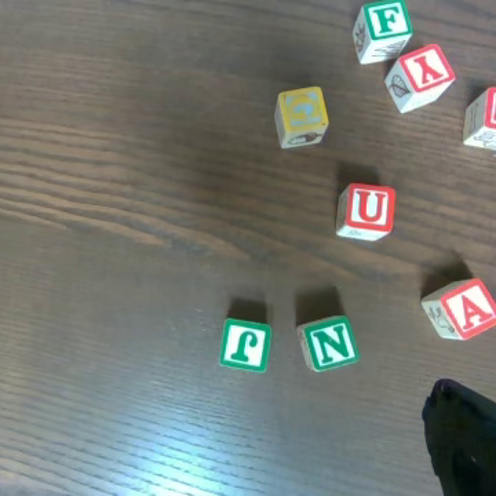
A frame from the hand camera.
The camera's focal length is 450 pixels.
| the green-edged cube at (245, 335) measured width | 31 millimetres |
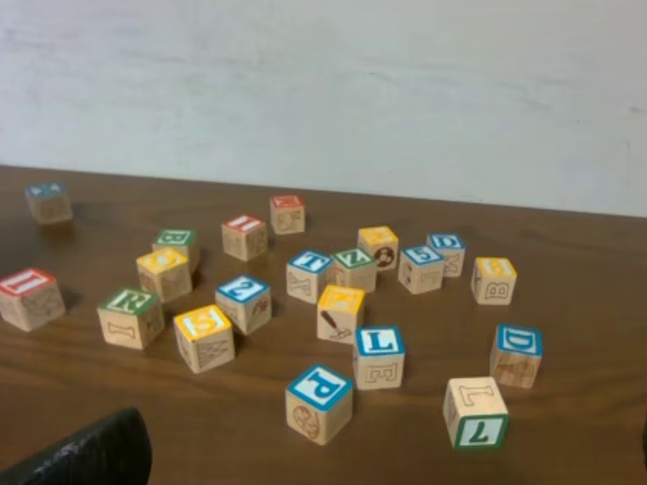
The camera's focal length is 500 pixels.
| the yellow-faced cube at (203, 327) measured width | 38 millimetres |
